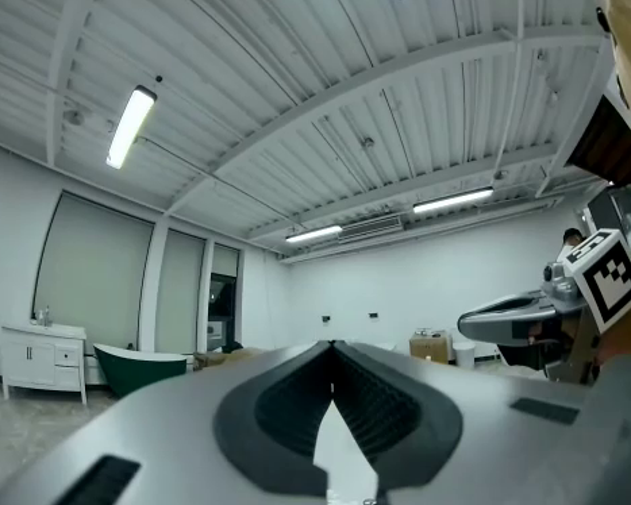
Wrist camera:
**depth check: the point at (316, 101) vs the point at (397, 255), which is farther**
The point at (397, 255)

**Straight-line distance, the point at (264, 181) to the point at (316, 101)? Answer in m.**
1.45 m

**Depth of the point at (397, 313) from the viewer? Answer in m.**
3.78 m

